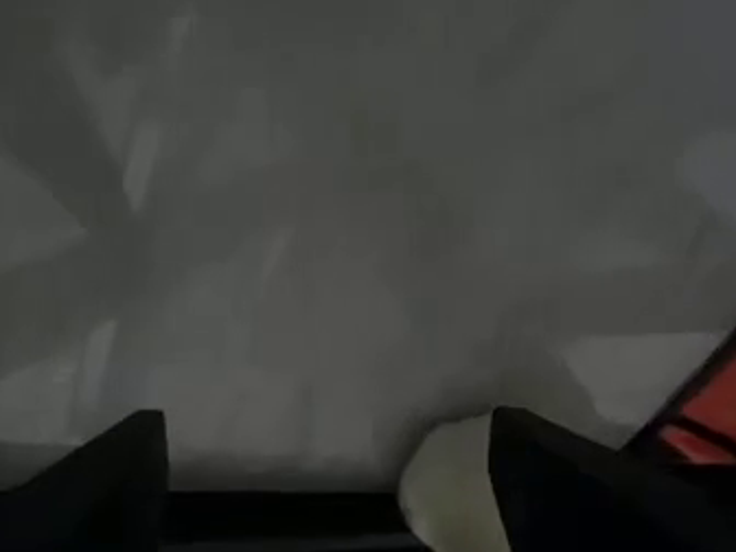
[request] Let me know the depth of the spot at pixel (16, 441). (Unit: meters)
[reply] 0.147
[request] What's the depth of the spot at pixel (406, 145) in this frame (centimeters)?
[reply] 13.8
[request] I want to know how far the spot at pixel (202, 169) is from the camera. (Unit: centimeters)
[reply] 12.4
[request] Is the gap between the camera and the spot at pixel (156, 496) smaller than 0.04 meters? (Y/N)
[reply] N
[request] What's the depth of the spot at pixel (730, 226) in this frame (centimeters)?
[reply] 19.0
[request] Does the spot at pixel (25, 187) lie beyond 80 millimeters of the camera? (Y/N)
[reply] Y
